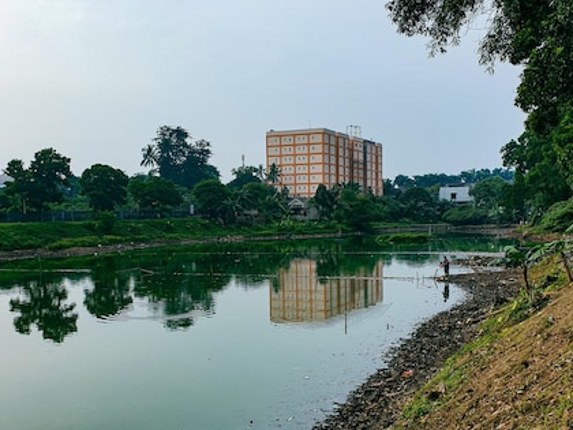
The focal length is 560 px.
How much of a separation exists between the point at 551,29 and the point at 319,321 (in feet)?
56.6

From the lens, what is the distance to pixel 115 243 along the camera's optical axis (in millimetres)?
72195

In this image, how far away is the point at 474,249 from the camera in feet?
198

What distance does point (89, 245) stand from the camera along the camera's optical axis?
69.0m

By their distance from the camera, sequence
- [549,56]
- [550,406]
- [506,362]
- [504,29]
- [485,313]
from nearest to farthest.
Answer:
[550,406] < [506,362] < [549,56] < [504,29] < [485,313]

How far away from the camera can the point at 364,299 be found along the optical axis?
31707 millimetres

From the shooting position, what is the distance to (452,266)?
1783 inches

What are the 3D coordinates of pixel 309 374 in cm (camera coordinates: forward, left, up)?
(1729, -71, -499)

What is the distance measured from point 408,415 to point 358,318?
1538 cm

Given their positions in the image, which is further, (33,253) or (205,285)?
(33,253)

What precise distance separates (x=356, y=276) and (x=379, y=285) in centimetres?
493

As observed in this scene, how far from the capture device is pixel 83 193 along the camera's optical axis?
3093 inches

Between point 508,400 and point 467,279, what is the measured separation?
30.6m

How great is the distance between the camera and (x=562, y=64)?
1282cm

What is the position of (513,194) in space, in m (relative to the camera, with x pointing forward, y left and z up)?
(73.33, -29.81, 2.61)

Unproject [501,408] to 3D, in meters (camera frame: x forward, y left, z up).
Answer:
(7.96, -3.14, -2.83)

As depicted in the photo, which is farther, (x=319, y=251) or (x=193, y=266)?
(x=319, y=251)

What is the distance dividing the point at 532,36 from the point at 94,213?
233ft

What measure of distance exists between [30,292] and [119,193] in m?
43.3

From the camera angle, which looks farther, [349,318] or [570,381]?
[349,318]

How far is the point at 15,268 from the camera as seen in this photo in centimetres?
5175

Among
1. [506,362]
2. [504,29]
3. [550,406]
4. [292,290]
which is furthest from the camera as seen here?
[292,290]

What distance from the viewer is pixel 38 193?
70.4 meters
